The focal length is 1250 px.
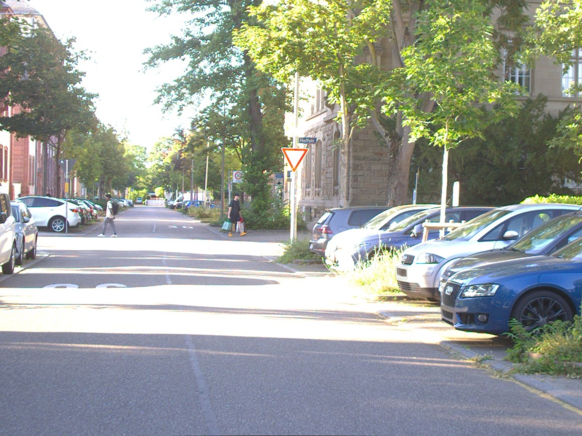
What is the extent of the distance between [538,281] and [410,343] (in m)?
1.80

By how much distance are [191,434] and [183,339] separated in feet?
18.3

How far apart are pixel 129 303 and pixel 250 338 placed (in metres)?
4.78

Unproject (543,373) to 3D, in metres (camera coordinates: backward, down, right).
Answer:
(-11.40, 1.41, 2.31)

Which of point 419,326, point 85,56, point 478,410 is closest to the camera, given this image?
point 478,410

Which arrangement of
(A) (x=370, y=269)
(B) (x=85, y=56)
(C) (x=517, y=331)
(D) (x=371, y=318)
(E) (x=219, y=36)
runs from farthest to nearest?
(B) (x=85, y=56)
(E) (x=219, y=36)
(A) (x=370, y=269)
(D) (x=371, y=318)
(C) (x=517, y=331)

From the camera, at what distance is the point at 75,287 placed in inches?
848

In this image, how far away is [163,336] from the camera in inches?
555

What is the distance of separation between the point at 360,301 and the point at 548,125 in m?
33.8

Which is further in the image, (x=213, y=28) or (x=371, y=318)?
(x=213, y=28)

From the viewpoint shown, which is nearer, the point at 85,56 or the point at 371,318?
the point at 371,318

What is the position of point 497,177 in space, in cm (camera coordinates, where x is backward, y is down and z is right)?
(-5395, -173, 891)

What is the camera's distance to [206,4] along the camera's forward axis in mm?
59041

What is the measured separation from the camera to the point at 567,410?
32.3 feet

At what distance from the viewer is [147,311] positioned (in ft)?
56.0

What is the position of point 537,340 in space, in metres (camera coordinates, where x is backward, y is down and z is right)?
(-12.31, 1.20, 2.43)

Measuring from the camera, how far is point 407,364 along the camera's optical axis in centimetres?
1240

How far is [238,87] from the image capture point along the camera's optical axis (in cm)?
6411

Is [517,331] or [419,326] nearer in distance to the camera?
[517,331]

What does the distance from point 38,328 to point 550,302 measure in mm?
6035

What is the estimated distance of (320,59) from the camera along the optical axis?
32126mm

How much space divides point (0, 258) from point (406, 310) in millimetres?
7873

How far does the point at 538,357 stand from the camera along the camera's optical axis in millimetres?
12004
